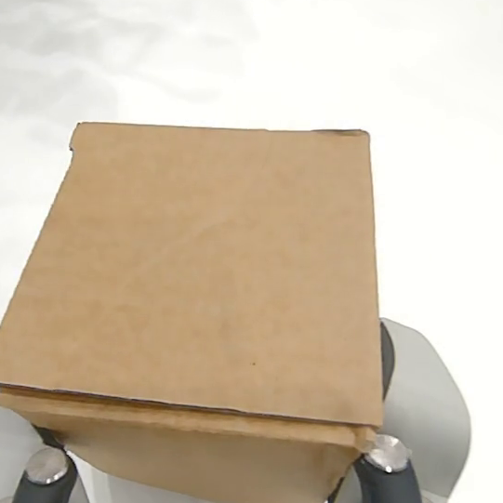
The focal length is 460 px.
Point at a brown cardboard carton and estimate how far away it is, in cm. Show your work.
Location: (201, 283)
Edges: (6, 312), (379, 323)
Size in pixels = sqrt((379 - 6)^2 + (323 - 312)^2) = 373 px
Actual size: about 7.6 cm
Distance from the camera = focal length * actual size / size in pixels = 460 * 7.6 / 373 = 9.4 cm
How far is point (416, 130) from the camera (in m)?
0.260
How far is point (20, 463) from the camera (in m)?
0.089
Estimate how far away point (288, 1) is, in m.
0.294
